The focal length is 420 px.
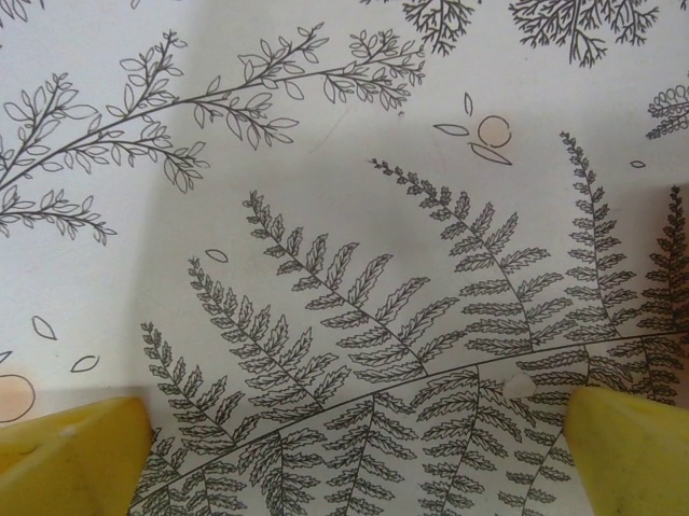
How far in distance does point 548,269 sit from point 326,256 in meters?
0.05

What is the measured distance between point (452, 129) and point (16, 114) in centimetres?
9.8

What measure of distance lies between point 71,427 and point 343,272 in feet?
0.20

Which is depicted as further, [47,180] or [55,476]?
[47,180]

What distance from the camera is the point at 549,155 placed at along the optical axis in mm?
94

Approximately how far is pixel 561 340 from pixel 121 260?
0.10m

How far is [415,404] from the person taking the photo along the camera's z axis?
9.5 cm

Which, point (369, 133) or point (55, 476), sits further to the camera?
point (369, 133)

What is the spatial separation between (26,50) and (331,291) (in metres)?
0.09

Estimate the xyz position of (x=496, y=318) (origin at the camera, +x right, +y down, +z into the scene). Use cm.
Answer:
(3.5, 1.4, 9.5)

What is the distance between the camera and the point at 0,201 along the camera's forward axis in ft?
0.31

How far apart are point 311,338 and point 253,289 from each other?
0.056 feet

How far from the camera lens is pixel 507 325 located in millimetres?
95

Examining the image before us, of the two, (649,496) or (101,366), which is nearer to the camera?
(649,496)

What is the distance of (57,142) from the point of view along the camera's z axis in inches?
3.70

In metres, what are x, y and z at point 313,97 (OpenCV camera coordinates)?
(-0.007, -0.036, 0.094)

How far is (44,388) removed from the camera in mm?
95

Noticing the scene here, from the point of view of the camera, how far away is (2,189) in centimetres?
9.4

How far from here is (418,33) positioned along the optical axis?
0.09m

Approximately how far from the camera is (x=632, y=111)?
0.09 meters

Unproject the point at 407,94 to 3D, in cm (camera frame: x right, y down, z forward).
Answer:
(1.4, -3.7, 9.4)
